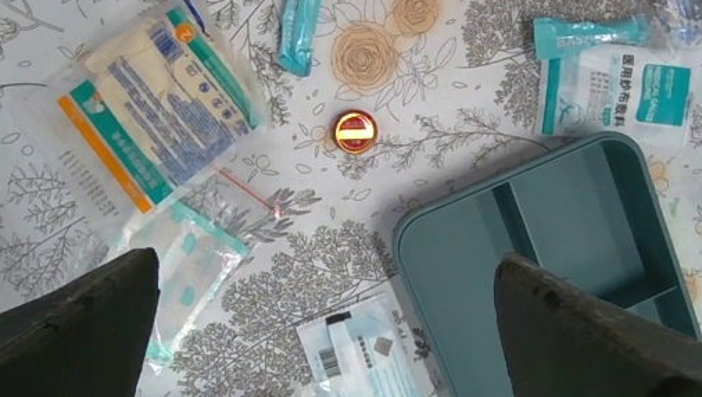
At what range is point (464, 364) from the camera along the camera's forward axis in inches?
15.09

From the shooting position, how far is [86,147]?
1.096ft

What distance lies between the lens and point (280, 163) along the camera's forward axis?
353 mm

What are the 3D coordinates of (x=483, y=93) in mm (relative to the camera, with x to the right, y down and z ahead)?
(79, -63, 361)

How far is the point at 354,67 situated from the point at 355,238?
102mm

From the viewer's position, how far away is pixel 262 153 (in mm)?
351

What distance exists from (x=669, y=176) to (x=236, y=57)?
280mm

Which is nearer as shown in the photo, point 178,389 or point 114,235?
point 114,235

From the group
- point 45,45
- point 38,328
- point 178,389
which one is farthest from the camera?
point 178,389

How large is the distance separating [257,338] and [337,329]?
50 millimetres

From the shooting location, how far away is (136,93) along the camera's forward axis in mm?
329

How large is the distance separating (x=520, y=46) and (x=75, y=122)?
0.264 metres

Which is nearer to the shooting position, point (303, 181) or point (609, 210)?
point (303, 181)

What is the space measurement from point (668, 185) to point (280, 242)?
0.248 metres

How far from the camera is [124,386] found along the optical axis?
0.404 ft

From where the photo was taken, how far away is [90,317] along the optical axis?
106 mm

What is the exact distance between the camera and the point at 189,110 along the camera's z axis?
1.087ft

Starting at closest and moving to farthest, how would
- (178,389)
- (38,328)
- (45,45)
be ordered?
(38,328) → (45,45) → (178,389)

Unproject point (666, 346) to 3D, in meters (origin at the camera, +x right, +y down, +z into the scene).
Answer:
(0.045, 0.021, 0.087)

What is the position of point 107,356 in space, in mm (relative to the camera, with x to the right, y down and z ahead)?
(-47, 31, 115)

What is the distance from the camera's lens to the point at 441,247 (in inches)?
14.56

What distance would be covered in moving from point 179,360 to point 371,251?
13.5cm

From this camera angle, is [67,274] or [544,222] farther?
[544,222]
